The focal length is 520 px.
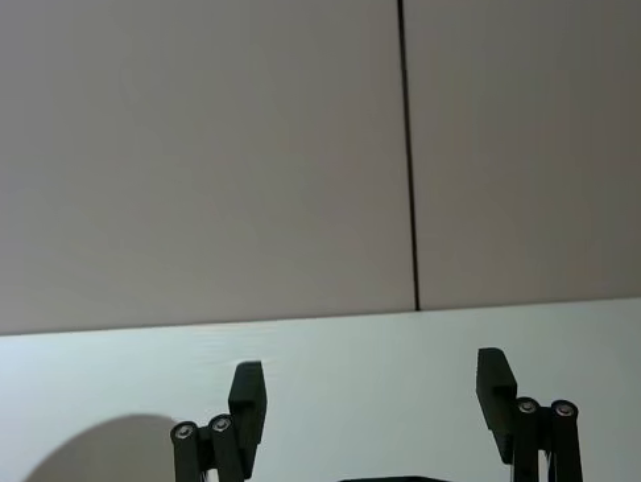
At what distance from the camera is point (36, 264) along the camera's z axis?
470 millimetres

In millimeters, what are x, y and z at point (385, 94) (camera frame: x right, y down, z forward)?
(45, -101, 352)

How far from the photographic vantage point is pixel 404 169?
0.383m

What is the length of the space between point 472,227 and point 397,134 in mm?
101

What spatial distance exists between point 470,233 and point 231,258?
7.82 inches

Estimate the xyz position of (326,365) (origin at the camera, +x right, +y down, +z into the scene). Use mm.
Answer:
(6, 100, 427)

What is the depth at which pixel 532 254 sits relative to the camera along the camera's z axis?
0.413 meters

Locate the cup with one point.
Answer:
(122, 466)

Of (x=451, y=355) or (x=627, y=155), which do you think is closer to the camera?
(x=627, y=155)

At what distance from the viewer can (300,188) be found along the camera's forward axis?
401 millimetres

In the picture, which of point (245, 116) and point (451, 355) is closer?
point (245, 116)

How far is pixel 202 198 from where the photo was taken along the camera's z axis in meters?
0.416

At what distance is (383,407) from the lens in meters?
0.386

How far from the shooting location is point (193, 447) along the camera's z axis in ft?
0.492

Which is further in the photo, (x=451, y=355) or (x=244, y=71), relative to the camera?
(x=451, y=355)

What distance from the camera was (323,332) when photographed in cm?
45.8

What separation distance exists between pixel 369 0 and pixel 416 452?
29.9cm

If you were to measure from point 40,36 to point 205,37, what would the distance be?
0.112m
